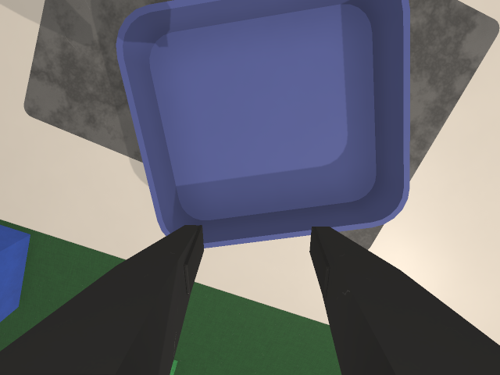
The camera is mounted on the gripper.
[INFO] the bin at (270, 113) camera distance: 30.6 cm
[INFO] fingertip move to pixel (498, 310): 31.4 cm to the right, 20.1 cm down, 16.5 cm forward
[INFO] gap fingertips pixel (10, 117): 33.0 cm
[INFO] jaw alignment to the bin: 1.4 cm to the right, 4.5 cm up
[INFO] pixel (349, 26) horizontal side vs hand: right
